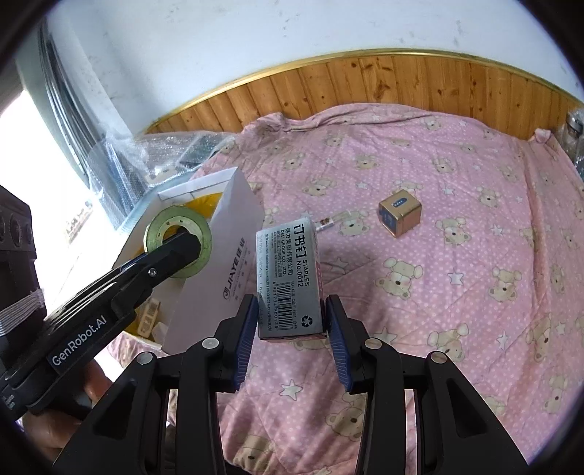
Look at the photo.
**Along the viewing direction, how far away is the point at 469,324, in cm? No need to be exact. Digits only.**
20

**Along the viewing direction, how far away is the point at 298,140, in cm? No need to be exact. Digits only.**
60

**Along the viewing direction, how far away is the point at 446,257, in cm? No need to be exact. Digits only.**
27

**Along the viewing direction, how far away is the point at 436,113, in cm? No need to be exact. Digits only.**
44

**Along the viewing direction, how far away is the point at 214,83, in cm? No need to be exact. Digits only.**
62

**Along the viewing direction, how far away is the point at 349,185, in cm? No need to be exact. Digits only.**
43

